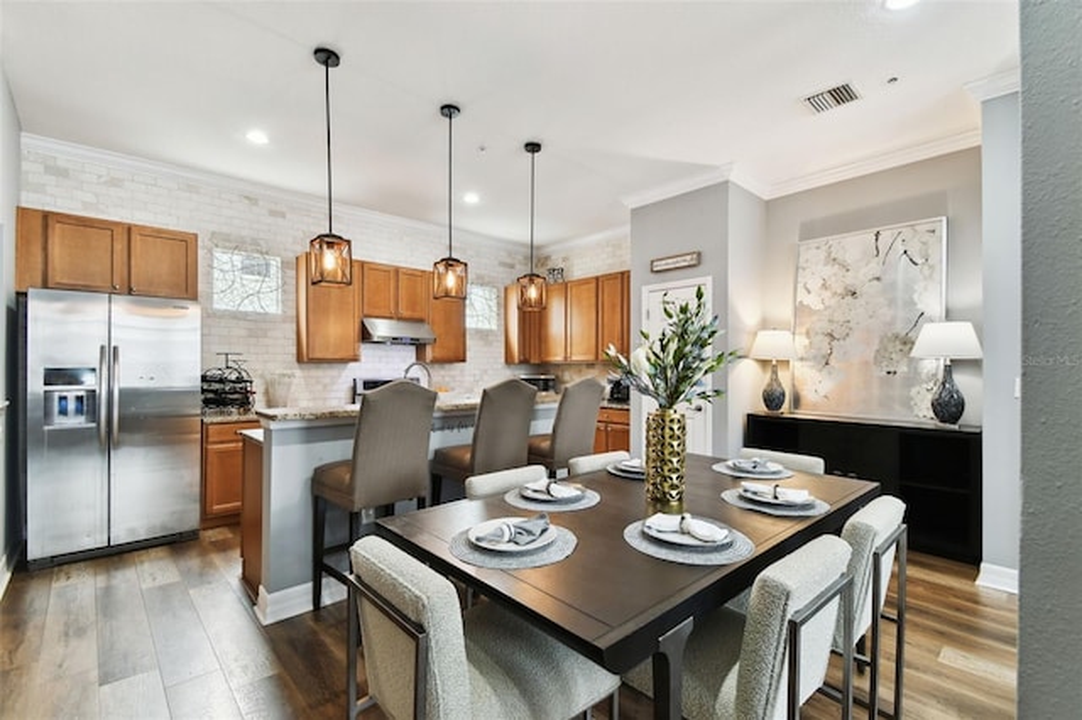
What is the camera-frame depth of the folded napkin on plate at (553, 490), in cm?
190.2
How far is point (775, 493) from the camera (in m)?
1.766
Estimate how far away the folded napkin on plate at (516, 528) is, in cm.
141.3
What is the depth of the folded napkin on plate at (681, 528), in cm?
143.8
